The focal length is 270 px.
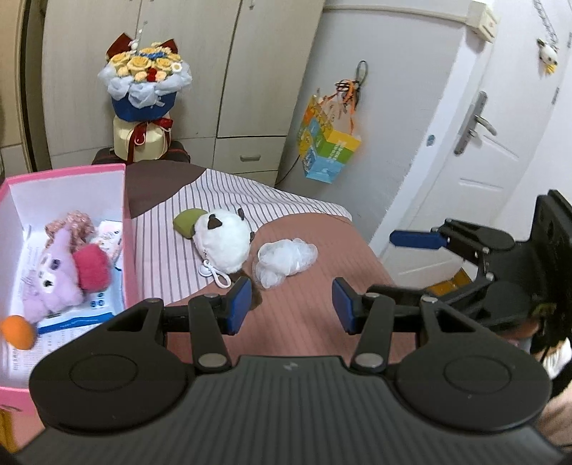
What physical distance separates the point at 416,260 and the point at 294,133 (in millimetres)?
796

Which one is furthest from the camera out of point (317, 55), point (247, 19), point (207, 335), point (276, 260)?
point (317, 55)

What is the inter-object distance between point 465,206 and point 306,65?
0.918 metres

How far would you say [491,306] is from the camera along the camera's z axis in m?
0.139

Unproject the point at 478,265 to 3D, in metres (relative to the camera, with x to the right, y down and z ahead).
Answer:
(0.171, 0.040, 0.194)

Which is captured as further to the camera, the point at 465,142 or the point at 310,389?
the point at 465,142

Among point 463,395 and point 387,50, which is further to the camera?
point 387,50

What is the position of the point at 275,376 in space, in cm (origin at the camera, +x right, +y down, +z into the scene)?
(-0.3, 3.5, 5.2)

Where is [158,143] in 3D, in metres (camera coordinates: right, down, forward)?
(-0.394, -0.236, 0.716)

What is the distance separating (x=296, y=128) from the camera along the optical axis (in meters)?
1.180

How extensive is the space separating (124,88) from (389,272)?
1.114m

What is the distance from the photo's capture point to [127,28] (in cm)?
56.9

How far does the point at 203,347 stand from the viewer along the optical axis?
0.064 meters

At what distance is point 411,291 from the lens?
0.180 meters

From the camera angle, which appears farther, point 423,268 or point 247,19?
point 423,268

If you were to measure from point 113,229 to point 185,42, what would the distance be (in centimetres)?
74.0

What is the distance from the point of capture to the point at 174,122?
35.38 inches

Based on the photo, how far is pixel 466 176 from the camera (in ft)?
2.614

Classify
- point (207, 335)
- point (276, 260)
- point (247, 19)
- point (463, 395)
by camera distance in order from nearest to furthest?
point (463, 395)
point (207, 335)
point (276, 260)
point (247, 19)

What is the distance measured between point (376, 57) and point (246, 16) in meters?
0.481

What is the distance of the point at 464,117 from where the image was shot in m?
0.607

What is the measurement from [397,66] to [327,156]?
1.192 feet

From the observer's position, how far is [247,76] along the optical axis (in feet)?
3.013
